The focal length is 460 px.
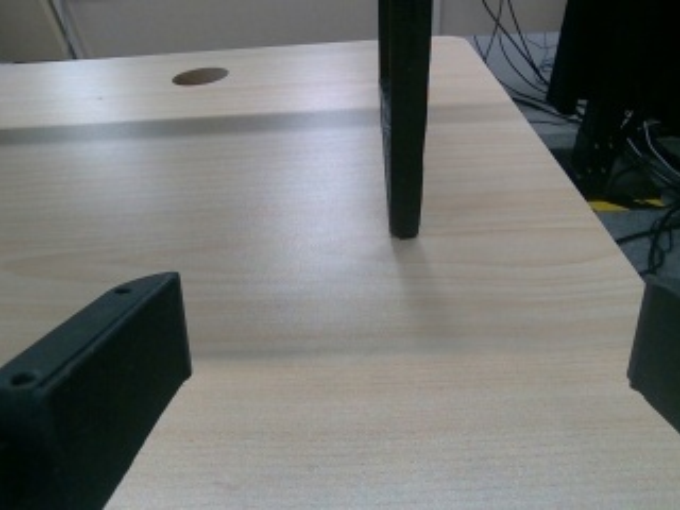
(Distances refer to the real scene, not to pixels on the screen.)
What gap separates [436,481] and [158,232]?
108 millimetres

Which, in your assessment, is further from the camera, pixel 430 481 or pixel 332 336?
pixel 332 336

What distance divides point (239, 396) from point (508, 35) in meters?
1.142

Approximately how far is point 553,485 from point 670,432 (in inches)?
1.01

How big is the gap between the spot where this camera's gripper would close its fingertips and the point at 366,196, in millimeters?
48

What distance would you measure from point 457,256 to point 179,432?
80mm

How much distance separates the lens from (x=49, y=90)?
26.1cm

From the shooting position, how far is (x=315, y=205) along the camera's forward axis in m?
0.150

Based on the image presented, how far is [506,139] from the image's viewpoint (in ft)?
0.580

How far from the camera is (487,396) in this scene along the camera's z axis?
9.1cm

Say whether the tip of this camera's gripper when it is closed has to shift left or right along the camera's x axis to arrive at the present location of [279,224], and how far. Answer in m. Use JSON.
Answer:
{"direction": "left", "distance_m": 0.033}

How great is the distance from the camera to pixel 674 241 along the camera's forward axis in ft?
2.360

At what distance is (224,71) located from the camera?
0.266m

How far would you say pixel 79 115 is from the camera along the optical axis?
22.8cm

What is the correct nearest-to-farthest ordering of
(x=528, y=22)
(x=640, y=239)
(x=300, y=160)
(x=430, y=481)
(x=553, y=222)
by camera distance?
(x=430, y=481), (x=553, y=222), (x=300, y=160), (x=640, y=239), (x=528, y=22)

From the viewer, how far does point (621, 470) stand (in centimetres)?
7.7

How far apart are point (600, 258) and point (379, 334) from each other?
0.065 meters

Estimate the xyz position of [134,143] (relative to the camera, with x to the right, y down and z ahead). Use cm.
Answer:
(-8.6, -4.7, 19.9)

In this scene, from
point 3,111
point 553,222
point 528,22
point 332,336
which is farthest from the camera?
point 528,22

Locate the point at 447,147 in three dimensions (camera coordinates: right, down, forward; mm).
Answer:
(41, -41, 175)

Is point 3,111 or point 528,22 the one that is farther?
point 528,22

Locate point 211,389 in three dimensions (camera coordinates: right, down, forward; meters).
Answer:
(-0.027, 0.028, 0.098)

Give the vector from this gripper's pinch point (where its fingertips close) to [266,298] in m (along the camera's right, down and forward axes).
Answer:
(-0.033, 0.005, 0.006)

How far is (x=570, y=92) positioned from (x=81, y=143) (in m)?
0.920

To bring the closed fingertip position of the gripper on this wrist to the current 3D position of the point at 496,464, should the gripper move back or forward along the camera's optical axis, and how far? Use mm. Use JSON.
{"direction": "back", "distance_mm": 32}

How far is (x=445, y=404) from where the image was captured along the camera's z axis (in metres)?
0.090

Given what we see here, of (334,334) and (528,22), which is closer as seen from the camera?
(334,334)
